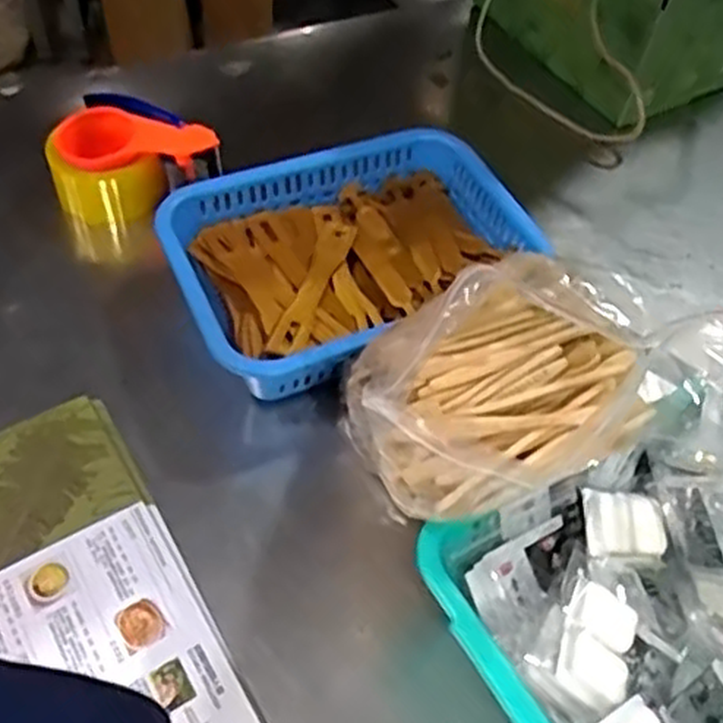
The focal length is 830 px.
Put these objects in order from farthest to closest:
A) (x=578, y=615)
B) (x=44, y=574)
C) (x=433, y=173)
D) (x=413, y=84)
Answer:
(x=413, y=84) > (x=433, y=173) > (x=44, y=574) > (x=578, y=615)

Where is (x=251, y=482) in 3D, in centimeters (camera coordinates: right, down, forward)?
(-8.9, 9.8, 67.7)

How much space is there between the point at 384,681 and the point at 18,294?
1.617ft

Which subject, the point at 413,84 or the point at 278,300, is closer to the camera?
the point at 278,300

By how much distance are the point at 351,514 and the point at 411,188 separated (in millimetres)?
347

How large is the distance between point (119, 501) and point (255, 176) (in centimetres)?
33.3

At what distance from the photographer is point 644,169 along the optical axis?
94.9cm

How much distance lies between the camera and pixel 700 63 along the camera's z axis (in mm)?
983

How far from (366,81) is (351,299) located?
1.006 metres

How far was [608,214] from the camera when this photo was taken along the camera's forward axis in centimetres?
90.5

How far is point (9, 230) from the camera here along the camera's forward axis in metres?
0.993

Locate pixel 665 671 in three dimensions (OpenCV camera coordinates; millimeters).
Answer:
(188, 192, 519)

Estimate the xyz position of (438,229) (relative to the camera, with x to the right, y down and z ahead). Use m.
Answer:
(0.074, -0.127, 0.799)

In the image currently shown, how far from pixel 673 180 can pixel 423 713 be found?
64.8cm

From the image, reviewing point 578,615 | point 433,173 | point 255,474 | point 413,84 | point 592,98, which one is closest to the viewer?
point 578,615

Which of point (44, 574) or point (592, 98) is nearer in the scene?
point (44, 574)

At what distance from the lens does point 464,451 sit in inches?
20.36

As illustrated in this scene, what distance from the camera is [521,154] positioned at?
1.014m

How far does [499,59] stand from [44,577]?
83.7 cm

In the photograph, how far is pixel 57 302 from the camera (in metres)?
0.788

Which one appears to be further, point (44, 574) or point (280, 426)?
point (280, 426)

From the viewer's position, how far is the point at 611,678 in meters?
0.496

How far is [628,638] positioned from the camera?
52.3 centimetres
